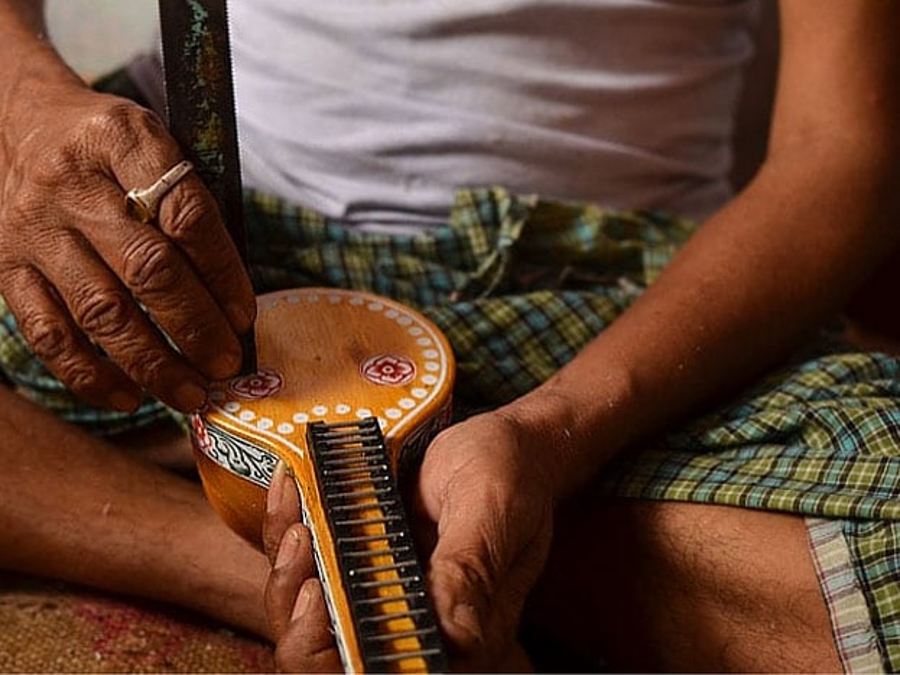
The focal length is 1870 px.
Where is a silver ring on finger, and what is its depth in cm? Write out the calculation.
Pixel: (155, 192)
Edges: (130, 214), (191, 162)
Apparent span = sqrt((191 - 130)^2 + (214 - 162)^2) = 80 px
Actual span: about 2.2 cm
Distance = focal length * actual span / apparent span = 1870 * 2.2 / 80 = 51.4 cm
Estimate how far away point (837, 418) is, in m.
0.573
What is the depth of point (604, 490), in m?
0.594
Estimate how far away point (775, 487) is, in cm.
56.5
